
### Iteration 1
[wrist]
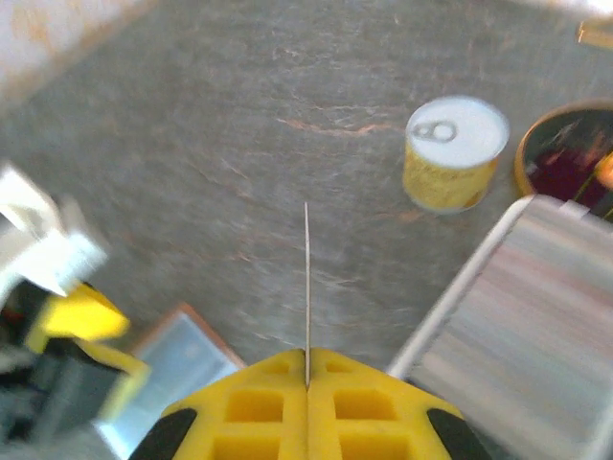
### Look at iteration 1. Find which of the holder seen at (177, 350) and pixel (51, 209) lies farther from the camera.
Of the holder seen at (177, 350) and pixel (51, 209), the one farther from the camera is the holder seen at (177, 350).


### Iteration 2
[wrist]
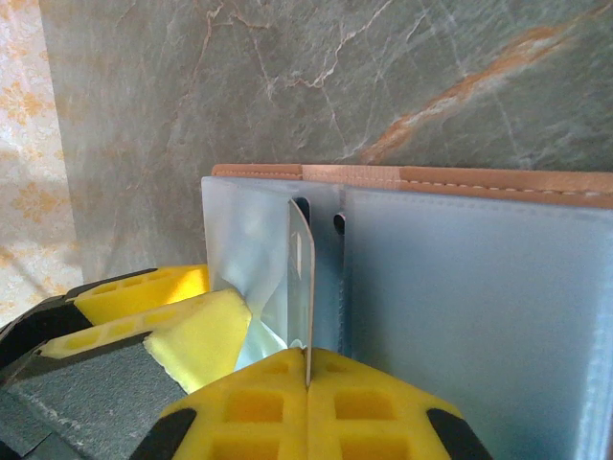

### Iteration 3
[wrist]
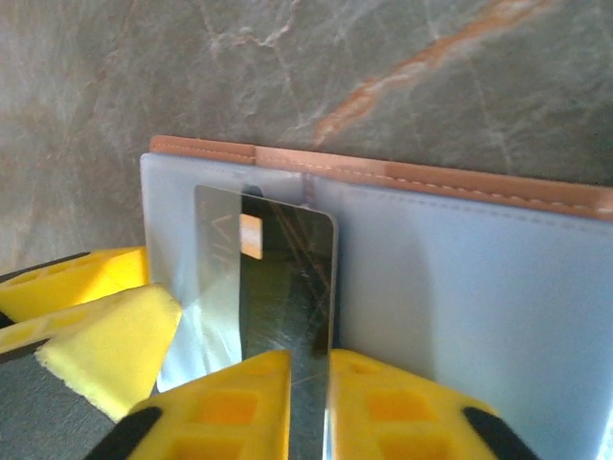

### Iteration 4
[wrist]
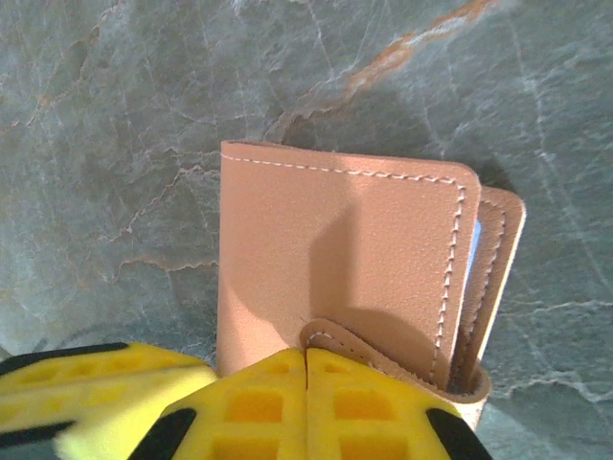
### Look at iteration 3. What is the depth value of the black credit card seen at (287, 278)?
The black credit card seen at (287, 278) lies at roughly 94 millimeters from the camera.

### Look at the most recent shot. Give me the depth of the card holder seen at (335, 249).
The distance from the camera to the card holder seen at (335, 249) is 87 millimeters.


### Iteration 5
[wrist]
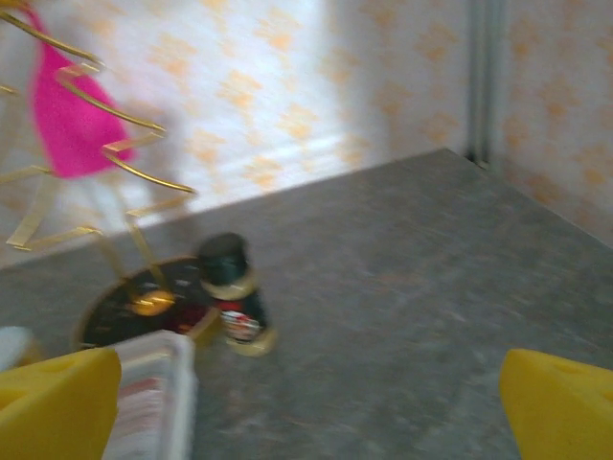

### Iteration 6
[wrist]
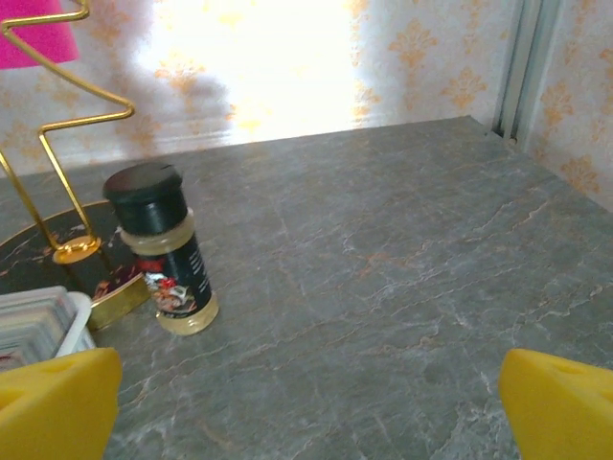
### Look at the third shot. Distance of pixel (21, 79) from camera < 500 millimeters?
yes

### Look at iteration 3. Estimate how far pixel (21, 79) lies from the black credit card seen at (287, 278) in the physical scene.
The straight-line distance between the black credit card seen at (287, 278) and pixel (21, 79) is 277 millimeters.

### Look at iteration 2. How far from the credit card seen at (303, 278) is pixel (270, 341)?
Measured point to point, pixel (270, 341) and the credit card seen at (303, 278) are 36 millimeters apart.

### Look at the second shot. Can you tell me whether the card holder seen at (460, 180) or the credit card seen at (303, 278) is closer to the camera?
Of the card holder seen at (460, 180) and the credit card seen at (303, 278), the one in front from the camera's view is the card holder.

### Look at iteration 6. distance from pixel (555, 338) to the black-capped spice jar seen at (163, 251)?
The Euclidean distance from pixel (555, 338) to the black-capped spice jar seen at (163, 251) measures 230 millimeters.

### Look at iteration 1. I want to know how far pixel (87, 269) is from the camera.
The distance from the camera to pixel (87, 269) is 215 millimeters.

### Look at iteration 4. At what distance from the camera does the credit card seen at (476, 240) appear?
The credit card seen at (476, 240) appears at a camera distance of 78 millimeters.

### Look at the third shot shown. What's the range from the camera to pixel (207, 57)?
The distance from the camera to pixel (207, 57) is 118 millimeters.

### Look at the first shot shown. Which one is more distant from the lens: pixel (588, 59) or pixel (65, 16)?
For pixel (588, 59) versus pixel (65, 16), the deeper object is pixel (65, 16).

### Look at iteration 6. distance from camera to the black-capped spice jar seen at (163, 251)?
The depth of the black-capped spice jar seen at (163, 251) is 205 millimeters.

